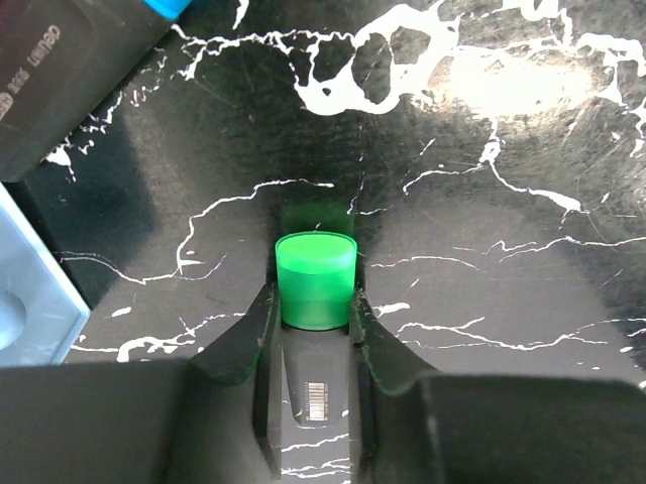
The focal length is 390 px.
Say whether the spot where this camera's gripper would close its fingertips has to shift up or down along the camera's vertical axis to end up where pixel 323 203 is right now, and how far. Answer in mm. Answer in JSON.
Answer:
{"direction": "up", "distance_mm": 33}

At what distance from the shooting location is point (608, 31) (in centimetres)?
9.9

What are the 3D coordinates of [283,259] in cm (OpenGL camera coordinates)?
(-1.4, -0.5, -12.9)

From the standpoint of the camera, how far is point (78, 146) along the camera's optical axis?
0.391 ft

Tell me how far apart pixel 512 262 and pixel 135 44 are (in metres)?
0.135

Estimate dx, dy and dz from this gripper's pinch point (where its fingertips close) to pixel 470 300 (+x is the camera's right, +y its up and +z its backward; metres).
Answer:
(0.059, -0.002, -0.004)

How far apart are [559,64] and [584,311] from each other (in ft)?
0.329

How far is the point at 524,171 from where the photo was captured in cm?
12.2

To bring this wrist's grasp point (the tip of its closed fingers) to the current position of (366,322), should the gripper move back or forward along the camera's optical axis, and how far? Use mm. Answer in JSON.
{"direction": "back", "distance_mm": 42}

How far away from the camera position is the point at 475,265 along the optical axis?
14.4 cm

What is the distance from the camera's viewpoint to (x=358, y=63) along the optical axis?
0.105 m

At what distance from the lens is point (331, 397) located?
159 millimetres

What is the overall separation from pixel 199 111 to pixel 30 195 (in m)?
0.067

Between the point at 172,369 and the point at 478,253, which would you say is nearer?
the point at 172,369

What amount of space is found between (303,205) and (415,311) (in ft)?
0.212

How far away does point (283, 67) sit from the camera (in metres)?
0.105

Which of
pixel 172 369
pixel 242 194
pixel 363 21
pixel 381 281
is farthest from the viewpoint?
pixel 381 281

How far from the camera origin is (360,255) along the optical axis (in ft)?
0.464

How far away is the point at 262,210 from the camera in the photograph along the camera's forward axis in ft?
0.430

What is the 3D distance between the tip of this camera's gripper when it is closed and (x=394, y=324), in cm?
3.6

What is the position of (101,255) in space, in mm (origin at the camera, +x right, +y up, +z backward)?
(-82, -4, -143)

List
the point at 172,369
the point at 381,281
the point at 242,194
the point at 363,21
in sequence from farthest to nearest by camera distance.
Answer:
the point at 381,281
the point at 242,194
the point at 363,21
the point at 172,369

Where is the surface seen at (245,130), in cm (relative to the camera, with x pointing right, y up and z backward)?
(-2.3, 3.4, -11.6)

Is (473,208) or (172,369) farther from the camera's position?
(473,208)

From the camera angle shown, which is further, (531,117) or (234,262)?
(234,262)

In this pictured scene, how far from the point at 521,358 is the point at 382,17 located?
15.0 centimetres

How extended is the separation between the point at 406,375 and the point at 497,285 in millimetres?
94
